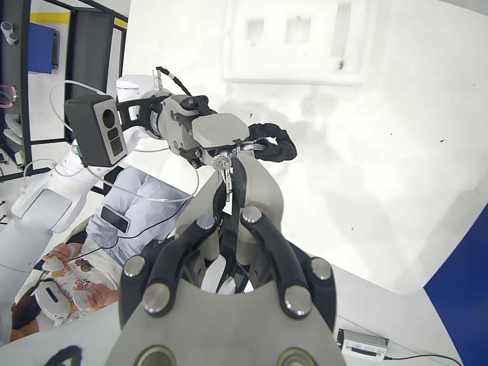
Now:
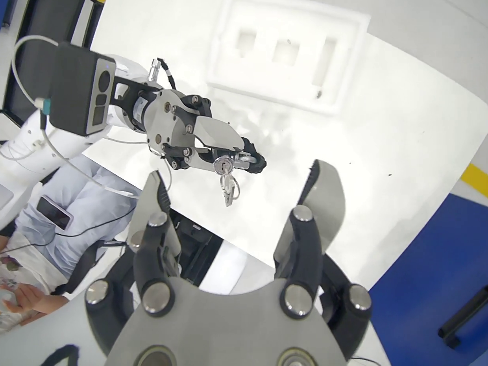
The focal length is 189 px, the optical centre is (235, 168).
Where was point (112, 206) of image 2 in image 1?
[160, 208]
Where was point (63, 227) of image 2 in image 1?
[124, 230]
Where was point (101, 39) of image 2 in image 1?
[130, 62]
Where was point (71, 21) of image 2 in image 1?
[105, 51]
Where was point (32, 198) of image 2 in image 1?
[96, 208]
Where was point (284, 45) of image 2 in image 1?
[295, 24]
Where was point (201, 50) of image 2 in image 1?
[215, 50]
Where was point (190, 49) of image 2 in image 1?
[205, 52]
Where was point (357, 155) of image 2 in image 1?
[397, 124]
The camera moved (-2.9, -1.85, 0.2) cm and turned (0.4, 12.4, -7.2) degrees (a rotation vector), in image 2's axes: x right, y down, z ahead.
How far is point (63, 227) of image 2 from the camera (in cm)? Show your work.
In image 1: (124, 230)
Lens distortion: too large to triangulate
Depth ~ 68.7 cm
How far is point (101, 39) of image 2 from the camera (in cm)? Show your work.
In image 1: (130, 62)
Lens distortion: too large to triangulate
Depth ~ 49.8 cm
